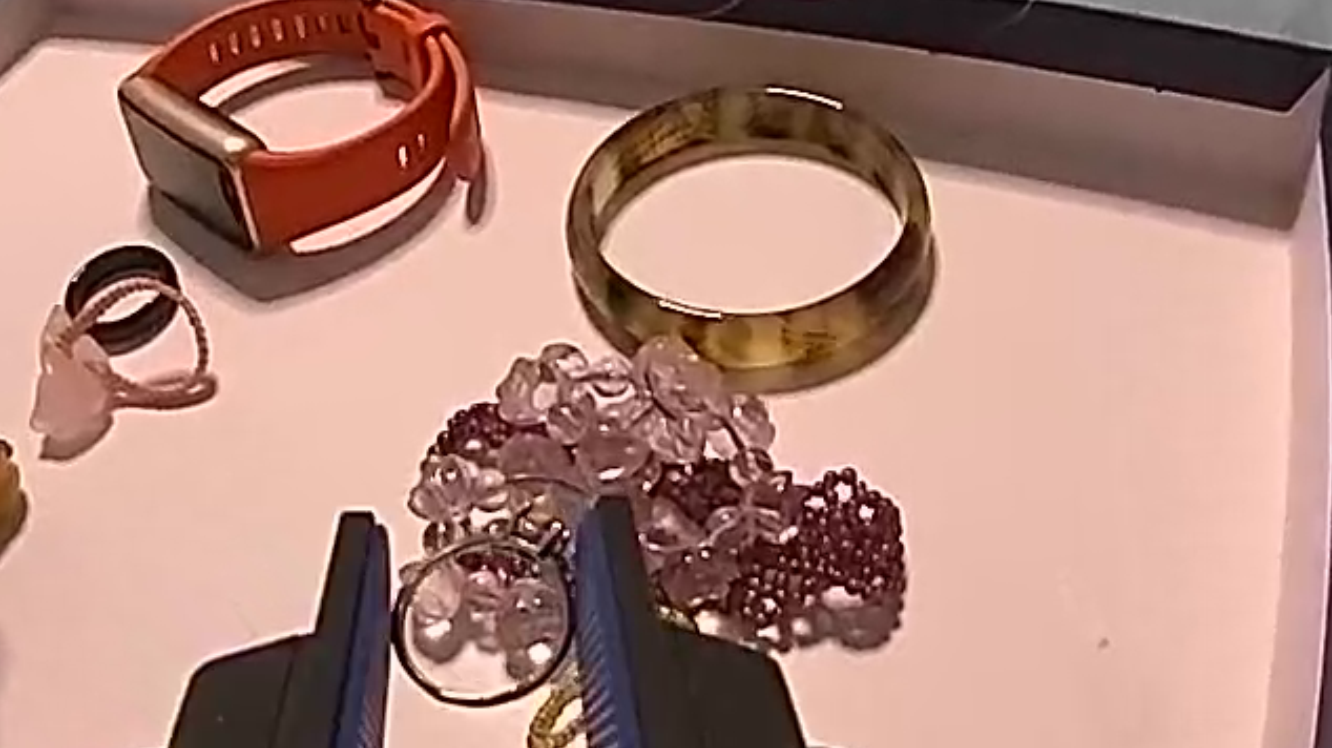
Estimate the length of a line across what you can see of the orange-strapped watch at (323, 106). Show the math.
Actual span ≈ 6.6 cm
Edges: (141, 166), (467, 60)
Apparent span = √((467 - 141)² + (166 - 60)²) = 343 px
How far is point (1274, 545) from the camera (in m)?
0.155
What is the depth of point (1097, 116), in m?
0.208
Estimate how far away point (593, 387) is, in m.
0.192
